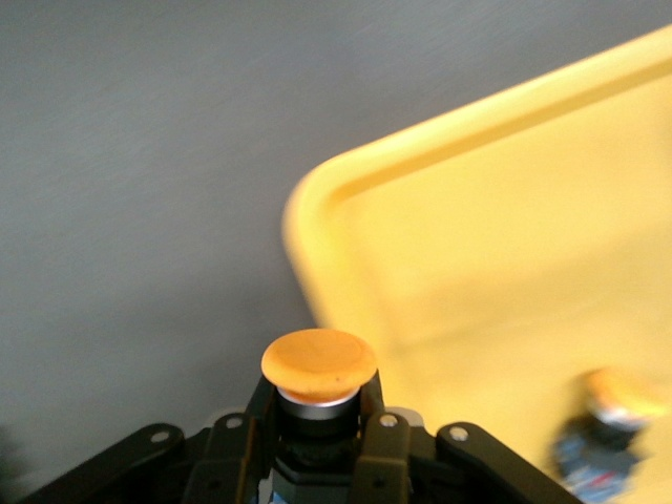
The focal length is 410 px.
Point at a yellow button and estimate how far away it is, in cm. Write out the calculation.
Pixel: (316, 364)
Endpoints: (261, 365), (376, 365)
Span in pixels = 376 − 261 = 115 px
Physical span ≈ 3.8 cm
Depth = focal length × physical span ÷ span in pixels = 410 × 3.8 ÷ 115 = 13.5 cm
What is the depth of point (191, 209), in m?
0.24
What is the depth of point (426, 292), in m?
0.25
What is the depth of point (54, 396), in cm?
27.4
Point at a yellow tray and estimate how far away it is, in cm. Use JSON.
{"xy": [490, 242], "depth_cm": 24.1}
